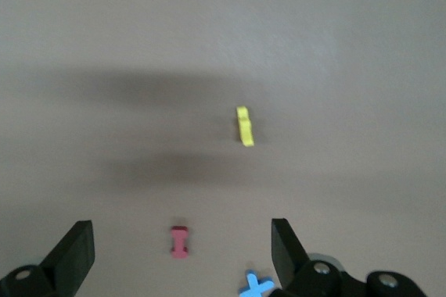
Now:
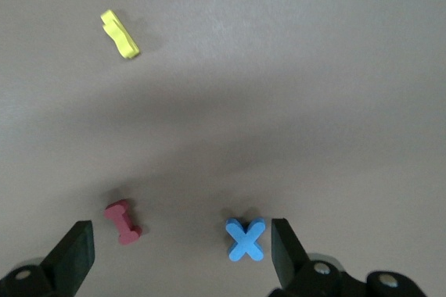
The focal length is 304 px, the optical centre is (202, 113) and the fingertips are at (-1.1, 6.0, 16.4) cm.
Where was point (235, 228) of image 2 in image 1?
[253, 278]
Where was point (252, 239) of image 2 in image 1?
[260, 290]
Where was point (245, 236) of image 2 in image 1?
[257, 286]
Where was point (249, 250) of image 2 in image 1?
[255, 296]
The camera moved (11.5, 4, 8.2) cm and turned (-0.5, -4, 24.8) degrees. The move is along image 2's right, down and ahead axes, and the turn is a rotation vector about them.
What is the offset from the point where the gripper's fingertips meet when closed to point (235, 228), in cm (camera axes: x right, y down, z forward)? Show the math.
Same point in image 1: (253, 278)
Lens distortion: small
Corrected for the turn = (253, 278) rotated by (0.5, 4, -24.8) degrees = (340, 237)
Disparity in x = 340 - 235 = 105 px
Pixels from centre = 340 - 202 = 138 px
Depth = (focal length × move right - pixels from centre × move ahead) / disparity = (304 × 11.5 - 138 × 8.2) / 105 = (3496 - 1131.6) / 105 = 2364.4 / 105 = 22.5 cm
Right of the camera = (x - centre x) × depth / focal length = (235 - 202) × 22.5 / 304 = 2.4 cm
Down from the camera = (y - centre y) × depth / focal length = (228 - 113) × 22.5 / 304 = 8.5 cm
From the fingertips = (right, down, depth) - fingertips = (2.4, 8.5, 22.5) - (-1.1, 6.0, 16.4) = (3.5, 2.5, 6.1) cm
Would closing now pinch that exact spot? no
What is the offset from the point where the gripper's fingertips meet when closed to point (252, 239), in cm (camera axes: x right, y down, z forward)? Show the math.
Same point in image 1: (260, 290)
Lens distortion: small
Corrected for the turn = (260, 290) rotated by (0.5, 4, -24.8) degrees = (352, 245)
Disparity in x = 352 - 252 = 100 px
Pixels from centre = 352 - 202 = 150 px
Depth = (focal length × move right - pixels from centre × move ahead) / disparity = (304 × 11.5 - 150 × 8.2) / 100 = (3496 - 1230) / 100 = 2266 / 100 = 22.7 cm
Right of the camera = (x - centre x) × depth / focal length = (252 - 202) × 22.7 / 304 = 3.7 cm
Down from the camera = (y - centre y) × depth / focal length = (239 - 113) × 22.7 / 304 = 9.4 cm
From the fingertips = (right, down, depth) - fingertips = (3.7, 9.4, 22.7) - (-1.1, 6.0, 16.4) = (4.8, 3.4, 6.3) cm
Would closing now pinch that exact spot? no
